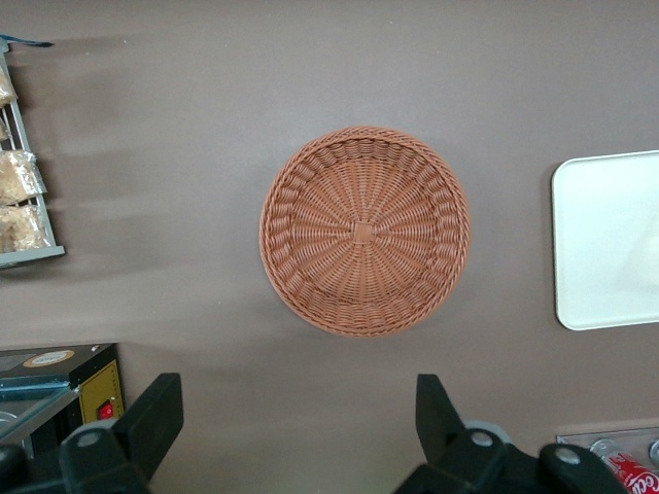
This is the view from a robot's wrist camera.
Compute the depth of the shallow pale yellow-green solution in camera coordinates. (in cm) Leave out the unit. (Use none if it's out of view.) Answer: none
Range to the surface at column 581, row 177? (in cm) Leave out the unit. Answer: 59.8
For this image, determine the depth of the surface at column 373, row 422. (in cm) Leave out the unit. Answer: 64.3
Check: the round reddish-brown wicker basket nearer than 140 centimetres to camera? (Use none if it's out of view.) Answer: yep
